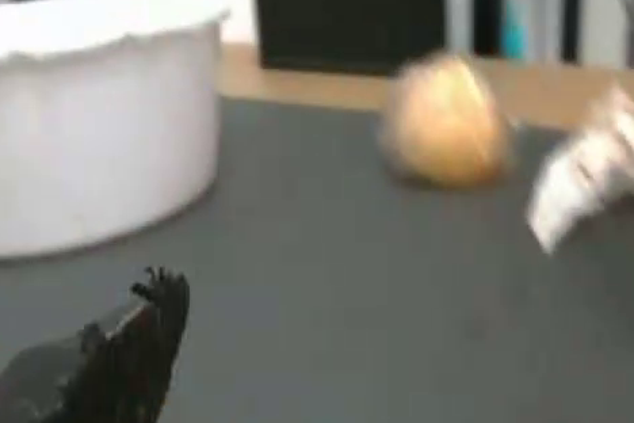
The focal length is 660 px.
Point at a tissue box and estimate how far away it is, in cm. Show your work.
Position in the image: (339, 14)
Edges: (257, 14), (445, 11)
Size in pixels = sqrt((445 - 257)**2 + (14 - 11)**2) = 188 px
True size ~ 22.8 cm
Depth = focal length * true size / size in pixels = 660 * 22.8 / 188 = 80.0 cm
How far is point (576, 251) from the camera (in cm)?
36.6
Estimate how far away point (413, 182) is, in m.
0.456
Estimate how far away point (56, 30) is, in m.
0.503
